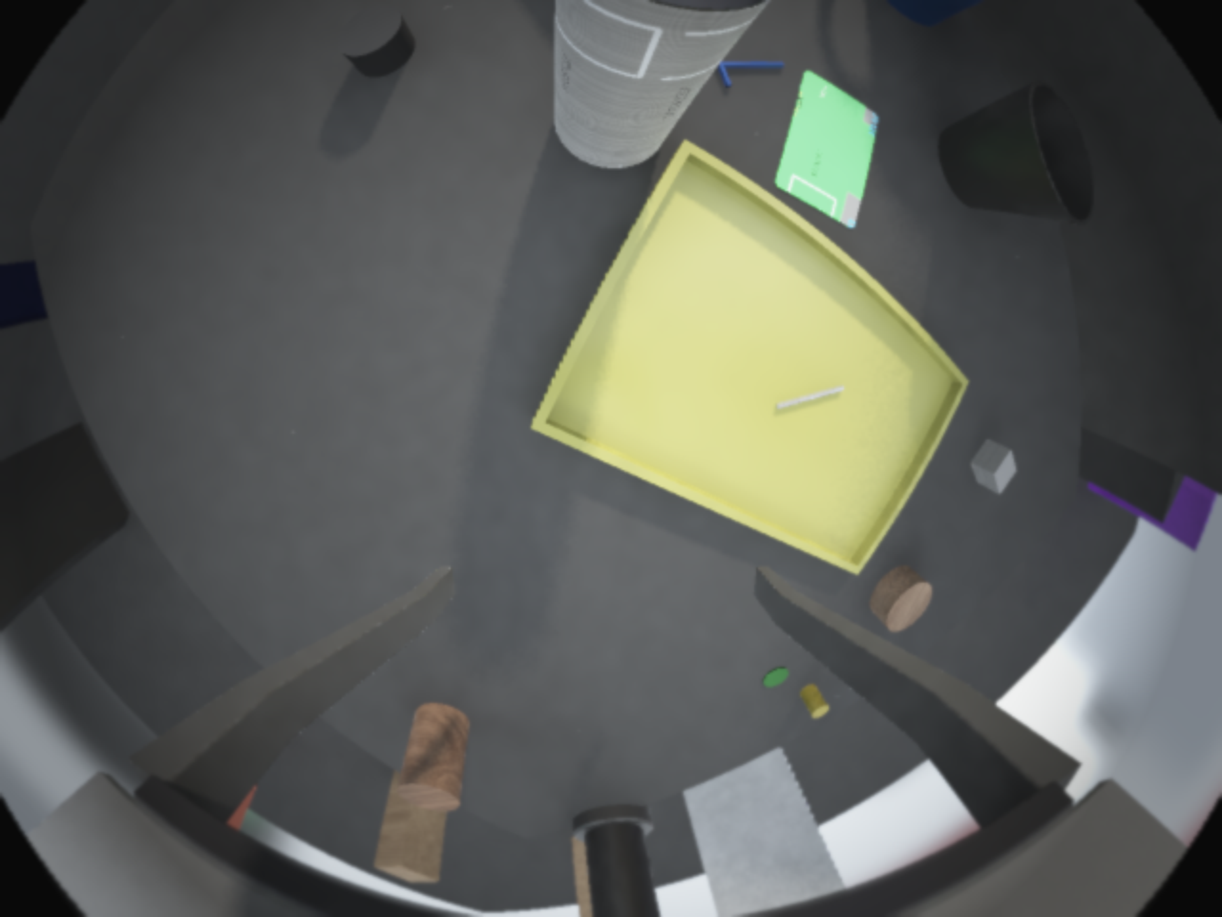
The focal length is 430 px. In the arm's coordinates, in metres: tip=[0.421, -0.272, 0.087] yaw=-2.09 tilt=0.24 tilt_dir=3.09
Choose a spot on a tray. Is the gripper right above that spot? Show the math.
Tray: at (747, 346)
Where the gripper would land: (585, 474)
Offset right in the image ≈ 0.083 m
Offset up in the image ≈ 0.067 m
Image right, in the arm's axes = (cos(yaw), sin(yaw)) = (cos(-2.09), sin(-2.09)) = (-0.496, -0.868)
Image up, in the arm's axes = (-sin(yaw), cos(yaw)) = (0.868, -0.496)
Move = offset right * image right + offset up * image up = 0.083 * (-0.496, -0.868) + 0.067 * (0.868, -0.496) = (0.017, -0.105) m
New position = tip + move = (0.421, -0.272) + (0.017, -0.105) = (0.438, -0.377) m
Length of the move = sqrt(0.017^2 + (-0.105)^2) = 0.106 m
Lined up (within 0.02 m)? 0.106 >= 0.02, so no
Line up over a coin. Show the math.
Coin: at (776, 677)
Where the gripper would land: (585, 474)
Offset right in the image ≈ 0.149 m
Offset up in the image ≈ -0.184 m
Image right, in the arm's axes = (cos(yaw), sin(yaw)) = (cos(-2.09), sin(-2.09)) = (-0.496, -0.868)
Image up, in the arm's axes = (-sin(yaw), cos(yaw)) = (0.868, -0.496)
Move = offset right * image right + offset up * image up = 0.149 * (-0.496, -0.868) + (-0.184) * (0.868, -0.496) = (-0.234, -0.038) m
New position = tip + move = (0.421, -0.272) + (-0.234, -0.038) = (0.187, -0.310) m
Length of the move = sqrt((-0.234)^2 + (-0.038)^2) = 0.237 m
Lined up before moving (within 0.02 m)? 0.237 >= 0.02, so no
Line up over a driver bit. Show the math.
Driver bit: at (808, 396)
Where the gripper would land: (585, 474)
Offset right in the image ≈ 0.121 m
Offset up in the image ≈ 0.043 m
Image right, in the arm's axes = (cos(yaw), sin(yaw)) = (cos(-2.09), sin(-2.09)) = (-0.496, -0.868)
Image up, in the arm's axes = (-sin(yaw), cos(yaw)) = (0.868, -0.496)
Move = offset right * image right + offset up * image up = 0.121 * (-0.496, -0.868) + 0.043 * (0.868, -0.496) = (-0.023, -0.126) m
New position = tip + move = (0.421, -0.272) + (-0.023, -0.126) = (0.398, -0.398) m
Length of the move = sqrt((-0.023)^2 + (-0.126)^2) = 0.128 m
Lined up before moving (within 0.02 m)? 0.128 >= 0.02, so no
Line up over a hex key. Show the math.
Hex key: at (743, 63)
Where the gripper would land: (585, 474)
Offset right in the image ≈ 0.082 m
Offset up in the image ≈ 0.228 m
Image right, in the arm's axes = (cos(yaw), sin(yaw)) = (cos(-2.09), sin(-2.09)) = (-0.496, -0.868)
Image up, in the arm's axes = (-sin(yaw), cos(yaw)) = (0.868, -0.496)
Move = offset right * image right + offset up * image up = 0.082 * (-0.496, -0.868) + 0.228 * (0.868, -0.496) = (0.157, -0.184) m
New position = tip + move = (0.421, -0.272) + (0.157, -0.184) = (0.578, -0.456) m
Length of the move = sqrt(0.157^2 + (-0.184)^2) = 0.242 m
Lined up before moving (within 0.02 m)? 0.242 >= 0.02, so no
